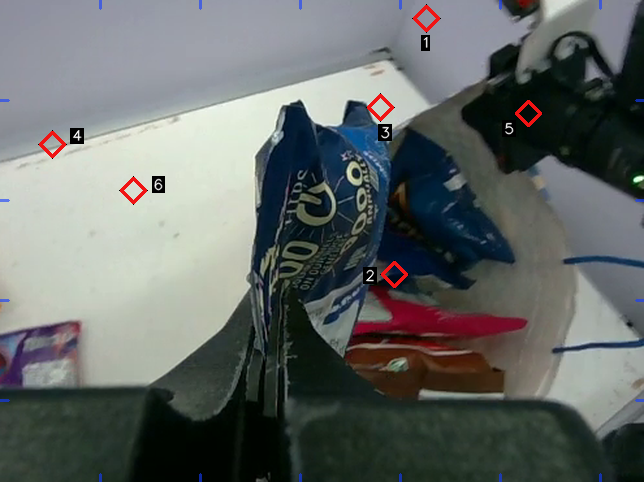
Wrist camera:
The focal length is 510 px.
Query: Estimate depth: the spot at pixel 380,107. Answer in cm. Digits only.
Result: 91.0
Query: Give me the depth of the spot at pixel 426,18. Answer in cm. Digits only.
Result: 95.0
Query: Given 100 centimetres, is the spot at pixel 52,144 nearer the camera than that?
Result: Yep
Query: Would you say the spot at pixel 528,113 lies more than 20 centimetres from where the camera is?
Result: Yep
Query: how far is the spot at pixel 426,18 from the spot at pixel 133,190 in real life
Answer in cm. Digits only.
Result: 62.6
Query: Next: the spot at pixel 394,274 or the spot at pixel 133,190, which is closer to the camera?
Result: spot at pixel 394,274
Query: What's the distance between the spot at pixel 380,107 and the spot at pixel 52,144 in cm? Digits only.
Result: 54.1
